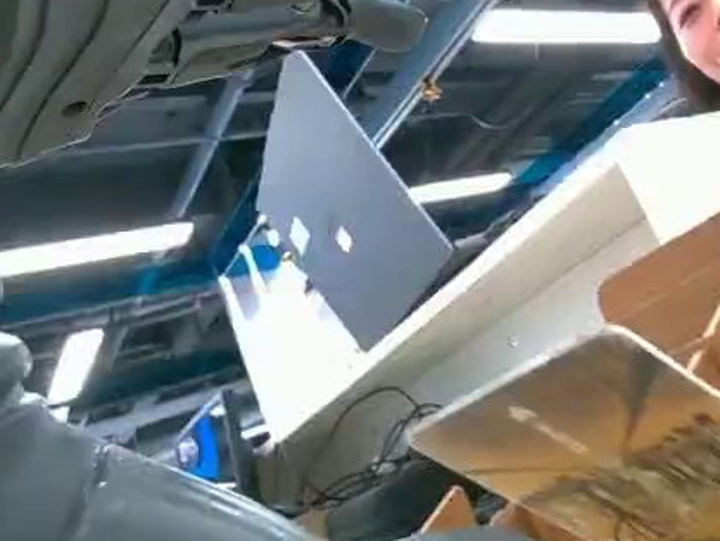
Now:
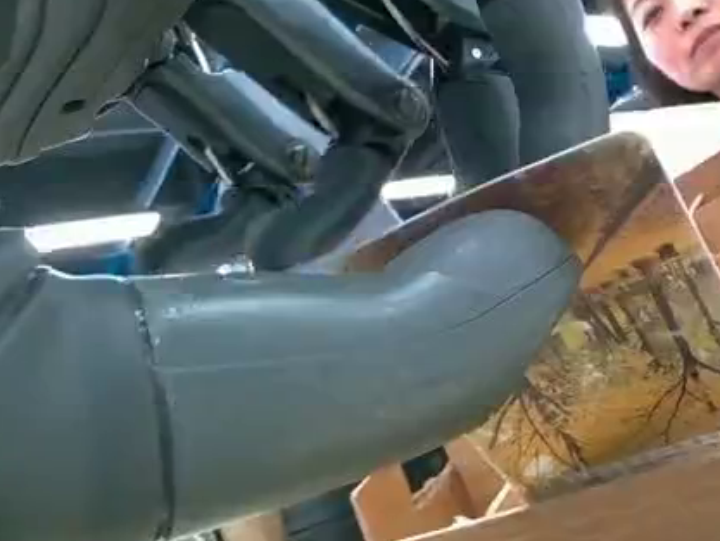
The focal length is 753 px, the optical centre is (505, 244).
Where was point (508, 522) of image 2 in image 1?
out of view
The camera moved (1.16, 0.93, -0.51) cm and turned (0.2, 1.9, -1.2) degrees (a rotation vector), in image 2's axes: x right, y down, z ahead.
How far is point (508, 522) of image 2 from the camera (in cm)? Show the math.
In image 1: out of view, so can't triangulate
Depth ≈ 13.6 cm
